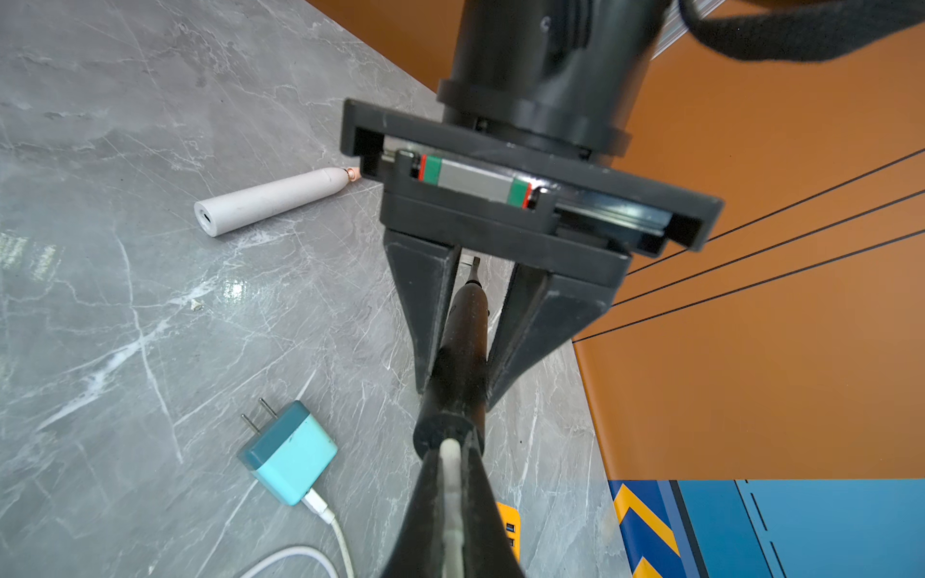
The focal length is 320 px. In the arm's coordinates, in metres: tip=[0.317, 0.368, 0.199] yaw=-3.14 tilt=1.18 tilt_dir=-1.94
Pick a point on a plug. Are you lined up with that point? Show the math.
Plug: at (448, 472)
Spot straight below the gripper: (282, 484)
Error right in the picture ≈ -0.010 m, ignoring height (the point only appears right of the landing spot because of the viewpoint)
Error up in the picture ≈ -0.002 m
Picture right, in the arm's axes = (cos(yaw), sin(yaw)) = (cos(-3.14), sin(-3.14)) = (-1.000, -0.002)
Picture up, in the arm's axes = (-sin(yaw), cos(yaw)) = (0.002, -1.000)
Move = error right * picture right + error up * picture up = -0.010 * (-1.000, -0.002) + (-0.002) * (0.002, -1.000) = (0.010, 0.002) m
Goal = tip + move = (0.317, 0.368) + (0.010, 0.002) = (0.327, 0.370) m
Distance to move = sqrt(0.010^2 + 0.002^2) = 0.010 m
Lined up (within 0.02 m)? 0.010 < 0.02, so yes
